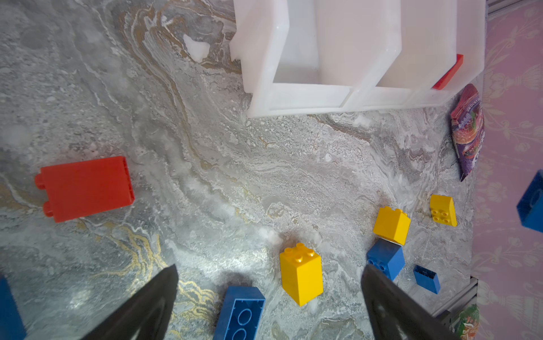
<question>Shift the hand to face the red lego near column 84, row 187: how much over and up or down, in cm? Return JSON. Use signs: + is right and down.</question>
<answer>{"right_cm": -11.4, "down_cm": -2.3}</answer>
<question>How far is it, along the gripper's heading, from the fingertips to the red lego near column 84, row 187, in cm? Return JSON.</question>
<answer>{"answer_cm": 4.1}</answer>
